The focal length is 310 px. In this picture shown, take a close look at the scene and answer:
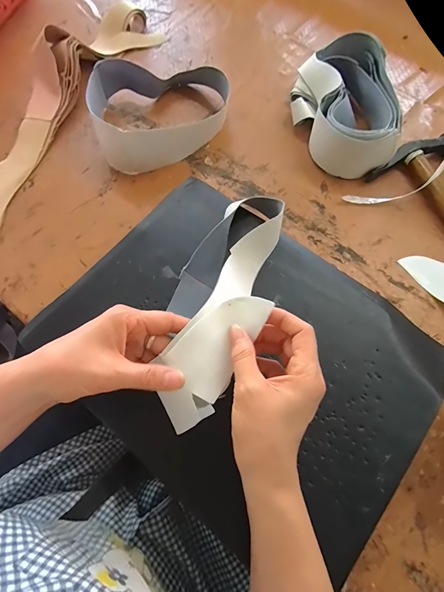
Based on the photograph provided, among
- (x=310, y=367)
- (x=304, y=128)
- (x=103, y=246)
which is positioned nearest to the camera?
(x=310, y=367)

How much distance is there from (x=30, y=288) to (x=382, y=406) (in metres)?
0.446

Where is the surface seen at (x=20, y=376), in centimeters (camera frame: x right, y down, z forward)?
(-15.4, 6.1, 23.7)

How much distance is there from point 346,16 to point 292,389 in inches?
30.98

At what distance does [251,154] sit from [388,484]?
1.518ft

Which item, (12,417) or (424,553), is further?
(424,553)

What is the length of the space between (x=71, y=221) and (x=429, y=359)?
0.499 m

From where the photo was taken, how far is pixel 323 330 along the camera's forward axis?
0.367 meters

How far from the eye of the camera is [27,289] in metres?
0.402

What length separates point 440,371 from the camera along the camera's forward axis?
363 mm

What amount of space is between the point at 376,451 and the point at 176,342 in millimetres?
235

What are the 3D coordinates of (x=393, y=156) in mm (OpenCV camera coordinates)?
(254, -207, 460)

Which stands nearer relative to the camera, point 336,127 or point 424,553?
point 424,553

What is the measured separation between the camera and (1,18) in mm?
578

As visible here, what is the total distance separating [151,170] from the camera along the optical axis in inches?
18.71

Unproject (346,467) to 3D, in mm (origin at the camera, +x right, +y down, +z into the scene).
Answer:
(125, 173, 312)

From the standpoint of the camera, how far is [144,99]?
527 mm

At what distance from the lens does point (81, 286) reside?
15.05 inches

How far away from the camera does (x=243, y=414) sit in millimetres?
237

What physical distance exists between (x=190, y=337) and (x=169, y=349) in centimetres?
2.1

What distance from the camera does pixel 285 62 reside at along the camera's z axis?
56.5 centimetres

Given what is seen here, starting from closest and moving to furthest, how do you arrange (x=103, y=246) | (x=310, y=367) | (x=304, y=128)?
(x=310, y=367) < (x=103, y=246) < (x=304, y=128)
